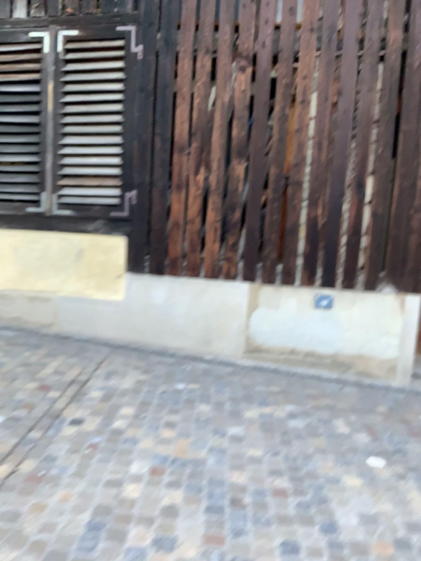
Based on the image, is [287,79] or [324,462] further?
[287,79]

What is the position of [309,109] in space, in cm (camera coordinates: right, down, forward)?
(84, -140, 400)

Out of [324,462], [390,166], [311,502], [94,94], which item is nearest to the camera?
[311,502]

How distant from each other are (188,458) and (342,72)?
324 centimetres

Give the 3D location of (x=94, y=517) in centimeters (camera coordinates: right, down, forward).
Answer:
(-50, 106, 206)

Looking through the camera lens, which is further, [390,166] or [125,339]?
[125,339]

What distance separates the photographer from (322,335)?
4.18 m

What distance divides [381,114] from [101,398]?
10.4 ft

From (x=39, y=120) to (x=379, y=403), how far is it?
3833mm

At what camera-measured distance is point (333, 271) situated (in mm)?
4105

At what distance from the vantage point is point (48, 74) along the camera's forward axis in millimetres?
4285

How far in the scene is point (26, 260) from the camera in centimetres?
456

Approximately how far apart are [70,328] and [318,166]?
2733 mm

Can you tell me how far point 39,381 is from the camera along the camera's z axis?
11.1 feet

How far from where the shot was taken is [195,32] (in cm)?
411

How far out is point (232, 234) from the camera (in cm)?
420

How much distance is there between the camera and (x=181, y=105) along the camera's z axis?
13.6 feet

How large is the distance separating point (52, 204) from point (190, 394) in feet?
7.33

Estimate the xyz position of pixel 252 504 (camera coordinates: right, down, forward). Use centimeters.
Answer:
(20, 109, 224)

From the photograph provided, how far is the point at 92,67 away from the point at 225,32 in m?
1.22

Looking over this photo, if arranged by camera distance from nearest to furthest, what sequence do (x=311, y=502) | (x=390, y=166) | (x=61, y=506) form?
(x=61, y=506)
(x=311, y=502)
(x=390, y=166)

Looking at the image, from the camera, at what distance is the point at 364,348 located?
4133 mm
